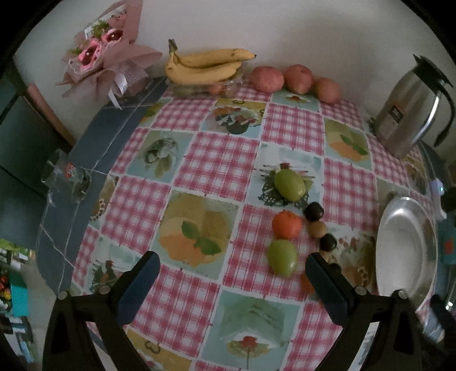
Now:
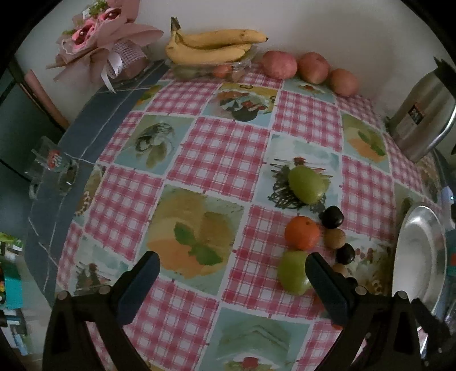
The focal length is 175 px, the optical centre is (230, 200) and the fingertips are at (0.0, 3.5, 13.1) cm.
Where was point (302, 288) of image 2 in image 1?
[289, 271]
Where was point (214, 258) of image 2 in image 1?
[215, 249]
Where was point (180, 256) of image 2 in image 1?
[186, 248]
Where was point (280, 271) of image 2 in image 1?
[270, 257]
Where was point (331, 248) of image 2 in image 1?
[314, 237]
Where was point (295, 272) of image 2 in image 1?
[283, 258]
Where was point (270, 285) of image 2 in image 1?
[262, 269]
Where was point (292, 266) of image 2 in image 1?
[280, 253]
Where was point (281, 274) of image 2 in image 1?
[271, 260]
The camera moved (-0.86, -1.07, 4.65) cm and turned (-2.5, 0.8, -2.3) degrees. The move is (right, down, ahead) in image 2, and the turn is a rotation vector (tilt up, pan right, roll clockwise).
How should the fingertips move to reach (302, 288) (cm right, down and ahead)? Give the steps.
In image 1: (289, 271)
Lens distortion: too large to triangulate
Depth by eye: about 15.4 cm
Right of the camera: about 7.4 cm
Down from the camera: about 9.1 cm
Offset = (right, down, depth) - fingertips = (7.4, 9.1, 15.4) - (0.0, 3.5, 13.1) = (7.4, 5.6, 2.3) cm
Between the fingers? no
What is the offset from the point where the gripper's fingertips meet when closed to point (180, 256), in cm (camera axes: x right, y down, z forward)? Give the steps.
In image 1: (186, 248)
Lens distortion: small
Corrected for the turn = (186, 248) rotated by (2.5, -0.8, 2.3) degrees = (182, 238)
Parallax in y = 238 - 256 = -18 px
Pixels from centre = 238 - 200 = 38 px
Depth = (focal length * move down - pixels from centre * move ahead) / parallax = (175 * (-1.07) - 38 * 4.65) / (-18) = (-187.25 - 176.7) / (-18) = -363.95 / (-18) = 20.2 cm
Right of the camera: about -6.2 cm
Down from the camera: about 6.8 cm
Offset = (right, down, depth) - fingertips = (-6.2, 6.8, 20.2) - (0.0, 3.5, 13.1) = (-6.2, 3.3, 7.1) cm
Between the fingers? no
